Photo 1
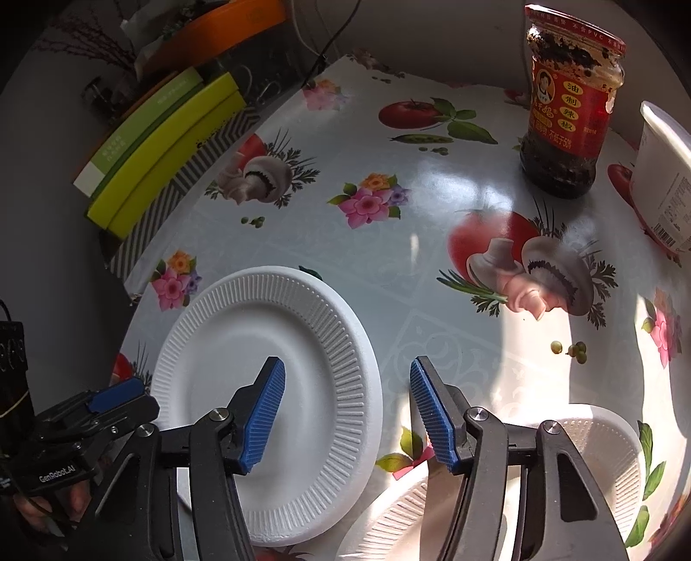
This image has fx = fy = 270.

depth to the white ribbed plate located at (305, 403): 14 cm
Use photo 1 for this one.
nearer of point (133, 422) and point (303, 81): point (133, 422)
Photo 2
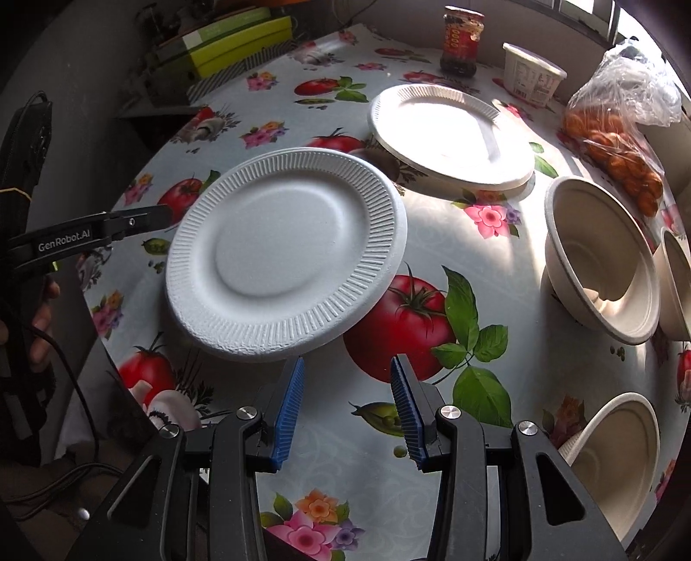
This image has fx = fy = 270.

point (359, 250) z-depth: 17 cm
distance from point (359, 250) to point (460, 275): 7 cm
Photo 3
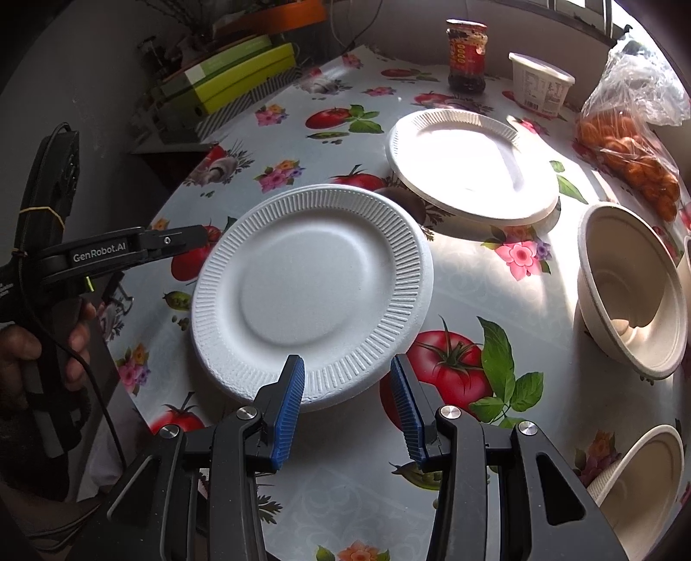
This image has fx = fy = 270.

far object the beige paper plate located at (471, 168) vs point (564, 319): the beige paper plate located at (471, 168)
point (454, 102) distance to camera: 30 cm
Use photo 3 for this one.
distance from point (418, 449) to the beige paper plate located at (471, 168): 25 cm
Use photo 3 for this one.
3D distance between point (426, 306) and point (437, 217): 9 cm
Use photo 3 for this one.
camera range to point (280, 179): 26 cm
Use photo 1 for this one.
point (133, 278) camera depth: 27 cm
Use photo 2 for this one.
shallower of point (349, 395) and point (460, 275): point (349, 395)
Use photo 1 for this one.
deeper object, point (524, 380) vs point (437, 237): point (437, 237)
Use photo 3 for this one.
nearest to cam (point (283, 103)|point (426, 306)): point (426, 306)
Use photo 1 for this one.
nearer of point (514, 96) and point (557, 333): point (557, 333)
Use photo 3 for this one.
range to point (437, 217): 20 cm
